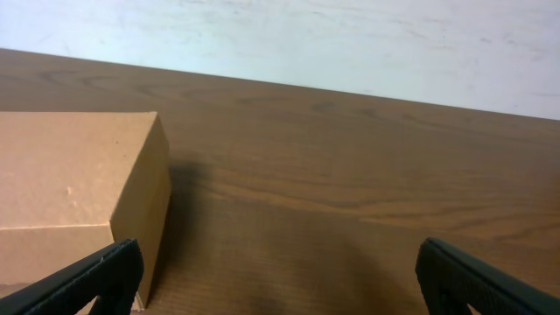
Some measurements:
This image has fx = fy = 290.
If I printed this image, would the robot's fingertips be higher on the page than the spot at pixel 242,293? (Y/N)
Y

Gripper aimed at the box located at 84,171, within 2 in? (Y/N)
N

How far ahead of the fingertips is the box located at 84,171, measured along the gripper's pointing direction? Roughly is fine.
9 cm

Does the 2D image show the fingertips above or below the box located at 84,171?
below

